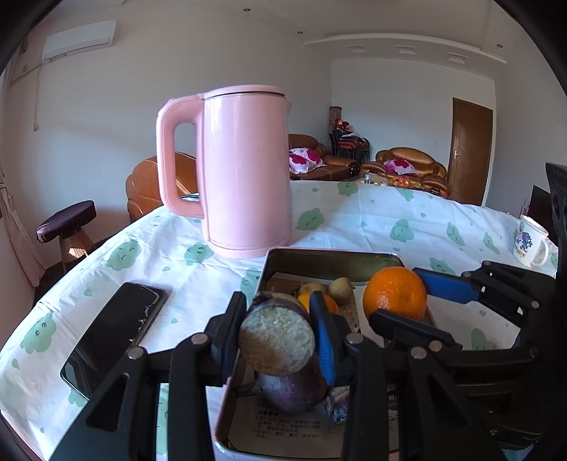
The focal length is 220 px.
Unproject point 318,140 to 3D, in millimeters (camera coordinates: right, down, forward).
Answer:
(799, -2020, 3895)

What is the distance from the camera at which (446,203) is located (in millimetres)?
376

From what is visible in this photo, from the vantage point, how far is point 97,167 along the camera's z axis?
4.748 feet

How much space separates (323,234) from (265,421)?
0.285m

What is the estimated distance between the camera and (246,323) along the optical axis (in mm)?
89

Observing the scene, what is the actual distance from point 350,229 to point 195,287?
0.273m

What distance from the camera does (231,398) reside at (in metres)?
0.101

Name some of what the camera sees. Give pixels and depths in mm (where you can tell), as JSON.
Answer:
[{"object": "black phone", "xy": [113, 329], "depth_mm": 162}, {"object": "white mug", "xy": [532, 244]}, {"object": "cut purple sweet potato", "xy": [276, 342], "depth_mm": 86}, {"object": "whole purple fruit", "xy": [290, 388], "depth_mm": 100}, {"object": "metal tray", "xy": [332, 259], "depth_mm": 231}, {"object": "tall pink kettle", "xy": [244, 170], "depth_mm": 255}]

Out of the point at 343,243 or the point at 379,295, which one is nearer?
the point at 379,295

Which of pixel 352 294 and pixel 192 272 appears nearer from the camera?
pixel 352 294

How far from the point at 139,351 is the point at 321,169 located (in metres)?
2.992

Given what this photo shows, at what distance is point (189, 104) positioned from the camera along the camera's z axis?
0.685 feet

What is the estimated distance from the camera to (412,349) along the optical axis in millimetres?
65

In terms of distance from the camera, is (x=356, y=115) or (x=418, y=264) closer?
(x=418, y=264)

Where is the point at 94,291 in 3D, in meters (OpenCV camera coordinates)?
(-0.228, 0.060, 0.193)

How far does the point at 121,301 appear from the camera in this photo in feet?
0.647

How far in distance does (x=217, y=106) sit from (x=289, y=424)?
1.029ft

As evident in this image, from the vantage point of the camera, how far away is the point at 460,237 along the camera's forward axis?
342mm
